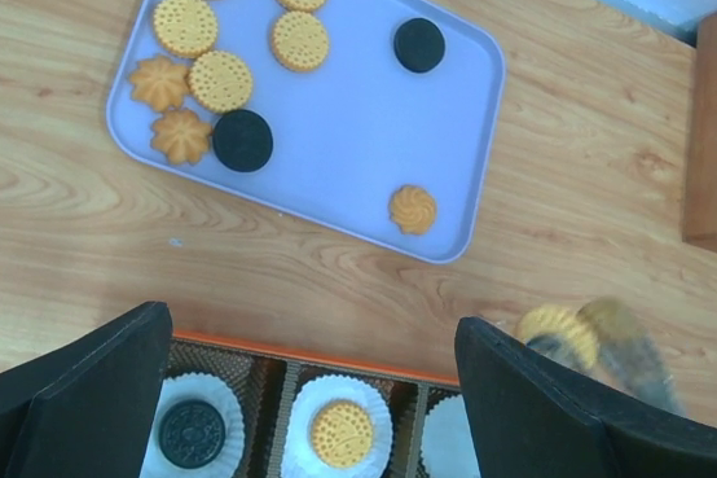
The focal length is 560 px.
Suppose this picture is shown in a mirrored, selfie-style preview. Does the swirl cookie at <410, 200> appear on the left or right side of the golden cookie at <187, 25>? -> Left.
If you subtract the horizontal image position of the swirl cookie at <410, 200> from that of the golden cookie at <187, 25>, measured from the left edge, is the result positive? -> No.
